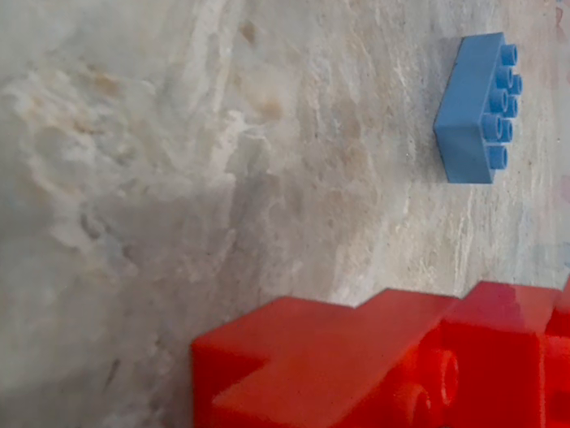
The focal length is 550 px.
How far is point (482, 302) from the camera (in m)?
0.12
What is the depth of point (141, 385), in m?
0.09
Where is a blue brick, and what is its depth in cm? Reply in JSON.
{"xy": [473, 127], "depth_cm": 21.7}
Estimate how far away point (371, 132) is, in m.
0.17
